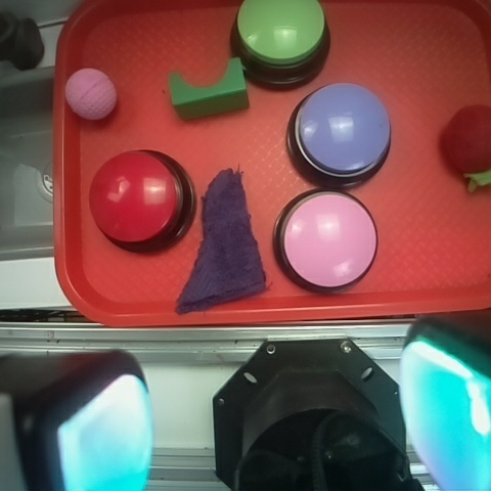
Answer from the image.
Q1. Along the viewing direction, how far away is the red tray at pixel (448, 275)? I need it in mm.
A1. 288 millimeters

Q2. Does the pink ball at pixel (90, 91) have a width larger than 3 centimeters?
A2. Yes

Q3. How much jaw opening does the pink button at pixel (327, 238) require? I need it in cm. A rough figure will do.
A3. 8 centimeters

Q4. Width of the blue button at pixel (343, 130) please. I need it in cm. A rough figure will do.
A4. 7 centimeters

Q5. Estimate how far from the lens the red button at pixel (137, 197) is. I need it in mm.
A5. 249 millimeters

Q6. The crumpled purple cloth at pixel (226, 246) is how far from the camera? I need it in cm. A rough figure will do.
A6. 27 centimeters

